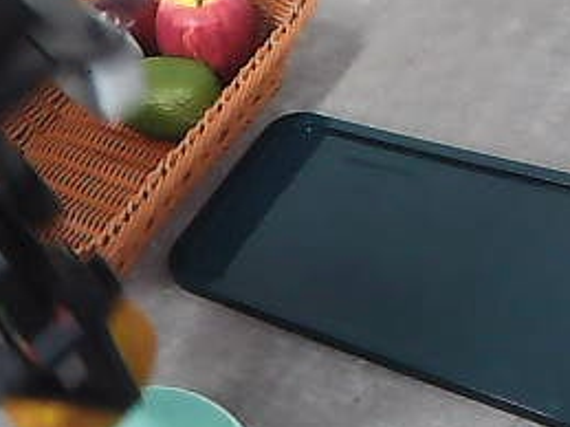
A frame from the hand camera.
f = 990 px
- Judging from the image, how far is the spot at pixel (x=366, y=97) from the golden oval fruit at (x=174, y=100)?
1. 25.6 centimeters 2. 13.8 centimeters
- 2. 13.8 centimeters
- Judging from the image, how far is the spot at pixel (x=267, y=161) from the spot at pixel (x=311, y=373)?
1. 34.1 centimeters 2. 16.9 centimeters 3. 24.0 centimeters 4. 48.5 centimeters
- 2. 16.9 centimeters
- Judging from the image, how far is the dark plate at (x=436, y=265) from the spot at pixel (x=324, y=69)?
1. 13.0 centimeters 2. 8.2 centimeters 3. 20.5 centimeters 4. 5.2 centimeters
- 3. 20.5 centimeters
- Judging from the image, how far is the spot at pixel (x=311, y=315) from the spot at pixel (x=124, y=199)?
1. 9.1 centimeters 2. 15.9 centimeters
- 2. 15.9 centimeters
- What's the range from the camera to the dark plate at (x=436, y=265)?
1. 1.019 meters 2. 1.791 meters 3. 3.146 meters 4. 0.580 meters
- 4. 0.580 meters
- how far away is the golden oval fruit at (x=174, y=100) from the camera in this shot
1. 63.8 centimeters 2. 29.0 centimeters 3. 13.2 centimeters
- 1. 63.8 centimeters
